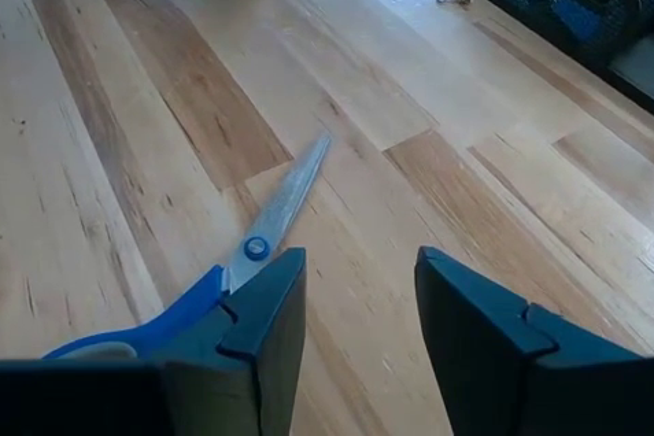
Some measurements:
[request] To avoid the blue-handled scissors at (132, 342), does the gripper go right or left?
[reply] right
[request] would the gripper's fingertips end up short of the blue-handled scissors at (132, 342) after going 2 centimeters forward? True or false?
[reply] True.
